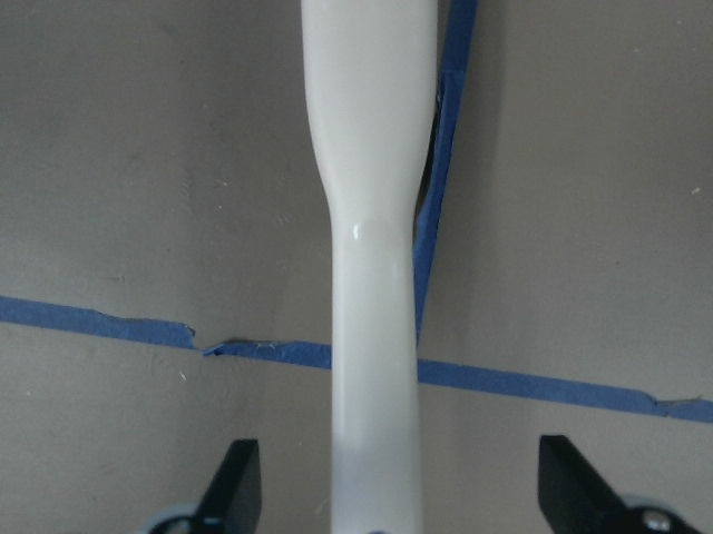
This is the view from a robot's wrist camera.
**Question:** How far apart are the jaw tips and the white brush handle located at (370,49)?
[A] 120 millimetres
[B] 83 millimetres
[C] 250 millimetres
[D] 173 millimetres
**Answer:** [A] 120 millimetres

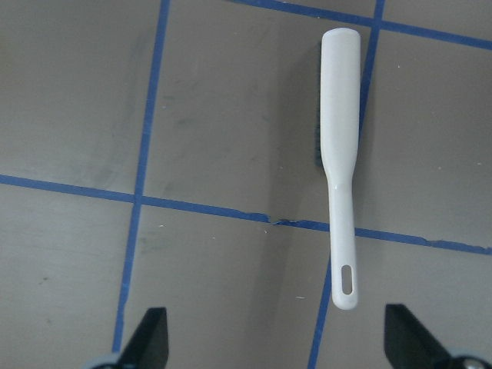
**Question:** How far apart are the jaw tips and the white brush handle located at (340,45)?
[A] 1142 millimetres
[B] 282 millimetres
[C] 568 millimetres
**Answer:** [B] 282 millimetres

